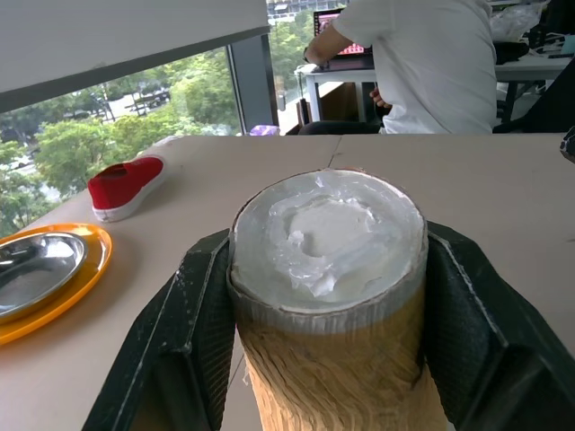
What's the depth of point x=486, y=286 in this frame?
A. 63mm
B. 137mm
Answer: A
Find the real distance, not the image one, between point x=59, y=294 and point x=413, y=48.
A. 931mm
B. 3556mm
C. 6949mm
D. 1819mm
Answer: A
Measure how far point x=355, y=173 and point x=133, y=265 are from each other.
A. 169mm
B. 791mm
C. 366mm
D. 78mm
Answer: C
Camera-to-point x=59, y=294 range?
A. 1195mm
B. 357mm
C. 195mm
D. 654mm
Answer: B
How far into the scene is point x=413, y=270, counting from the camera?
A. 127mm
B. 70mm
Answer: B
how far away is point x=349, y=291 from the camera in this shot
A. 69mm
B. 34mm
C. 17mm
D. 140mm
Answer: A
Guess how far point x=413, y=48 is from the lens.
A. 913mm
B. 172mm
C. 523mm
D. 299mm
Answer: A
Point x=355, y=173 is less than 80mm from camera, true?
A. Yes
B. No
Answer: B
